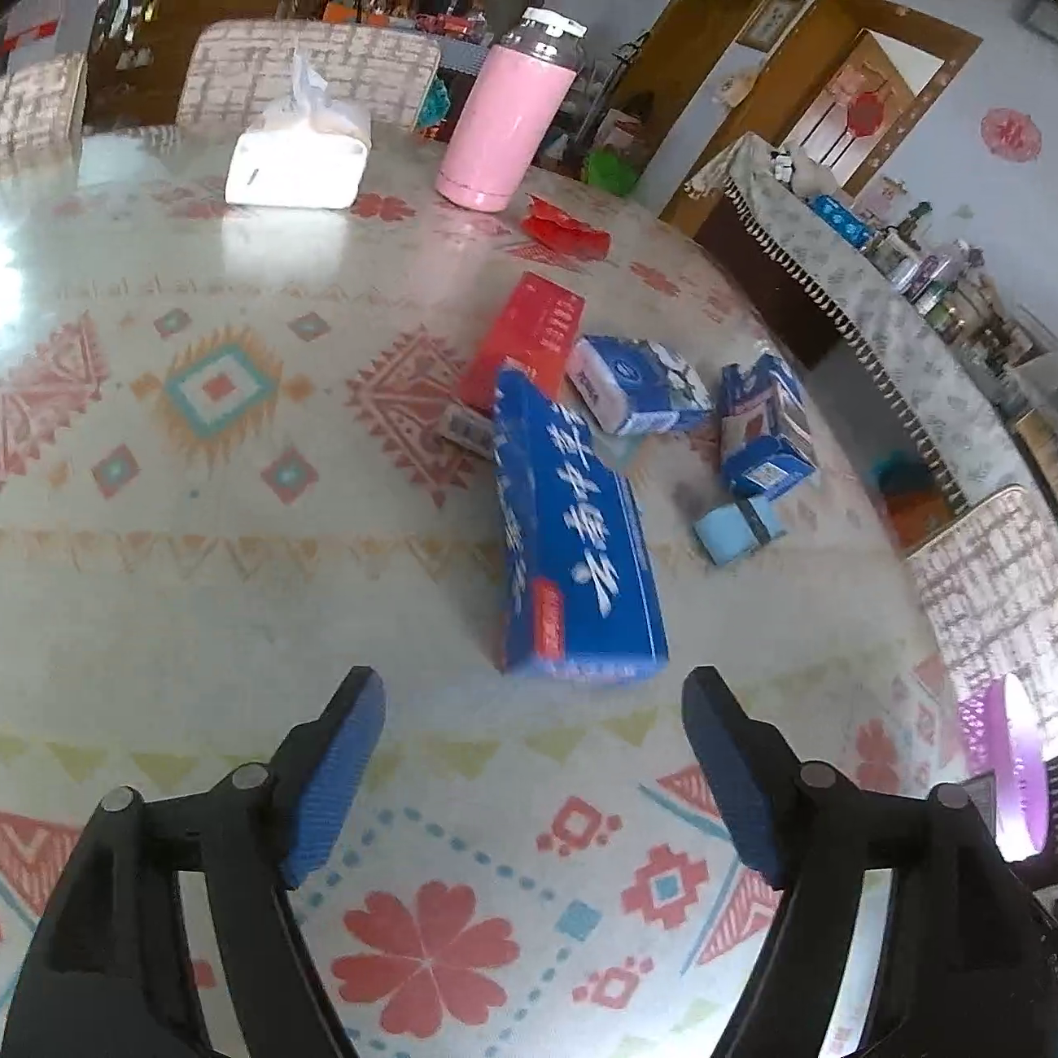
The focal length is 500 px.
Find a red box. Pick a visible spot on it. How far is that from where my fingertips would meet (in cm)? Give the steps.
Where the fingertips would meet: pixel (534, 671), depth ≈ 13.1 cm
Red box: pixel (531, 338), depth ≈ 22.8 cm
Ahead = object depth − fingertip depth = 22.8 − 13.1 = 9.7 cm
Right of the fingertips ≈ -0.2 cm
Down from the fingertips ≈ -13.3 cm
Total distance = √(ahead² + right² + down²) = √(9.7² + (-0.2)² + (-13.3)²) = 16.5 cm
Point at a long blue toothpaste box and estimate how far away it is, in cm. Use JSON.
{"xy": [579, 538], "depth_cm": 15.5}
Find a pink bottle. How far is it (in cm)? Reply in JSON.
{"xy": [510, 123], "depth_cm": 27.9}
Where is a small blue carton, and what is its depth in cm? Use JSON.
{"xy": [767, 424], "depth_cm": 25.0}
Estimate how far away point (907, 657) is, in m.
0.282
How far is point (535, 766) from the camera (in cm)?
15.2
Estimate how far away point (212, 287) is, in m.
0.198
